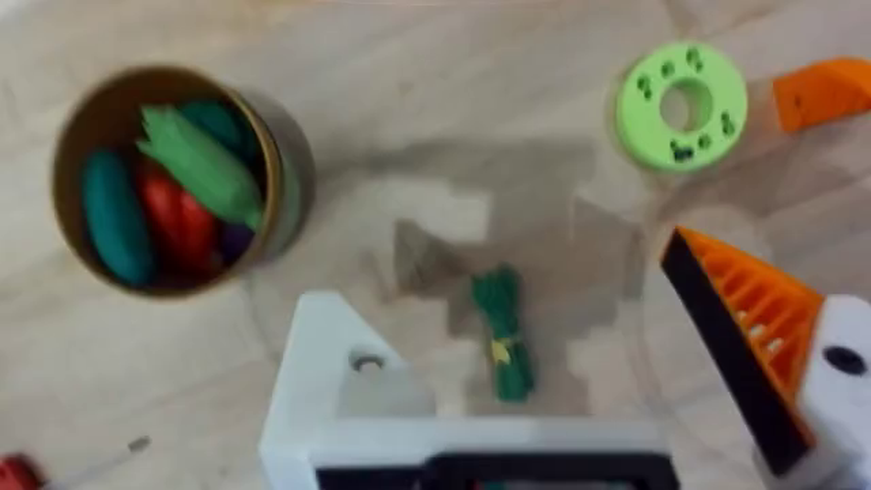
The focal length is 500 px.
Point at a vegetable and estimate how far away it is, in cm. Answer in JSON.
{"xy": [506, 334], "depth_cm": 37.9}
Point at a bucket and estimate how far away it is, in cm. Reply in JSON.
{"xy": [174, 174], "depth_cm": 31.9}
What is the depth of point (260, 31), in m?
0.410
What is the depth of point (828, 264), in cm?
38.3
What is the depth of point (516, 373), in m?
0.375
